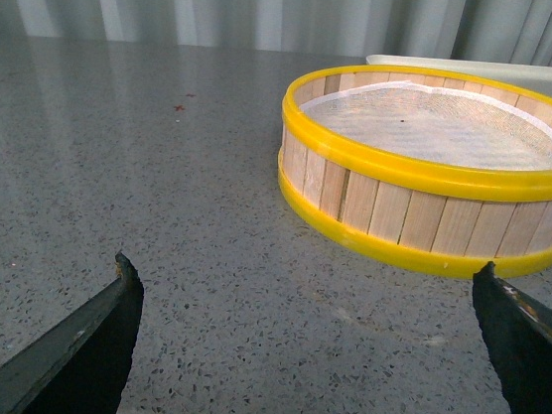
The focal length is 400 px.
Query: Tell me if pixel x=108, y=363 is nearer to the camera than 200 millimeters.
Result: yep
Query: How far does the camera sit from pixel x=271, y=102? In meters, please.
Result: 0.469 meters
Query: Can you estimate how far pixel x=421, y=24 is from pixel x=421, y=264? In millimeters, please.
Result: 599 millimeters
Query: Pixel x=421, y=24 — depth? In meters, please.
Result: 0.680 meters
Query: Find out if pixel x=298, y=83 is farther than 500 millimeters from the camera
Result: nope
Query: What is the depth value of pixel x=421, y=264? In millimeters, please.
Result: 222 millimeters
